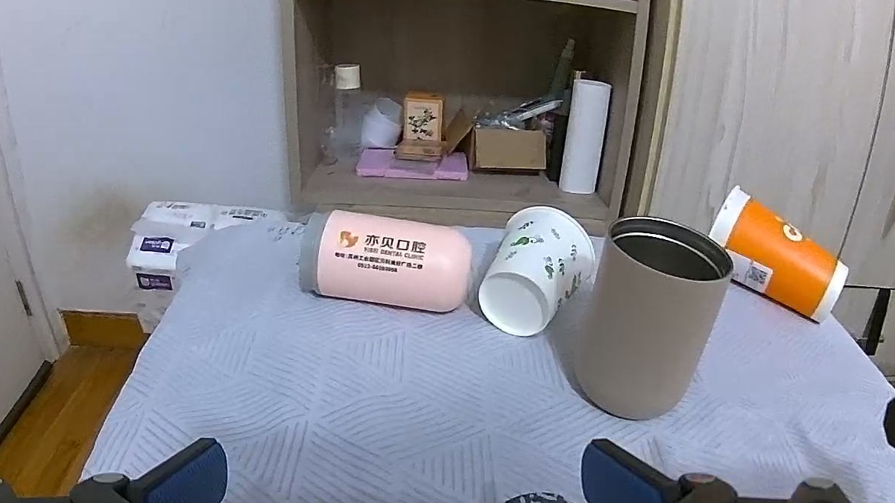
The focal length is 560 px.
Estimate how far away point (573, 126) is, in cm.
78.6
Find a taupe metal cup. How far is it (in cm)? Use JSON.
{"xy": [653, 317], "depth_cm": 26.9}
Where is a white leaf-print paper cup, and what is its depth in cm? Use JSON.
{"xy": [533, 283], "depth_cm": 35.3}
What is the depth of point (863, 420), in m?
0.303
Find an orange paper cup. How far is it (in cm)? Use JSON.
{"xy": [779, 261], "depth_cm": 40.6}
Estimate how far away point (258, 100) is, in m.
1.086
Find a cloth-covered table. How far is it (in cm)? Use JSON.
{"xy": [362, 406], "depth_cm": 31.9}
